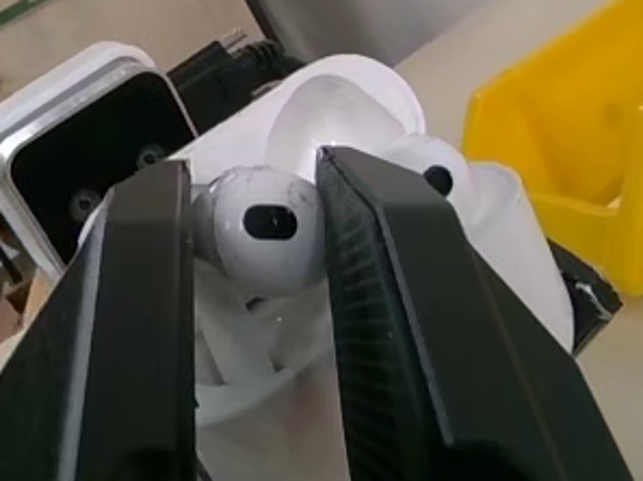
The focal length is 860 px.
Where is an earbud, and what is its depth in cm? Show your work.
Position in the image: (256, 219)
Edge pixels: (258, 167), (258, 295)
Span in pixels = 295 - 167 = 128 px
Physical span ≈ 1.5 cm
Depth = focal length × physical span / span in pixels = 860 × 1.5 / 128 = 10.1 cm
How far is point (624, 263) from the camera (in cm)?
32.6
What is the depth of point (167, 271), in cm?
7.1
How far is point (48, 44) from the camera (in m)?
1.13
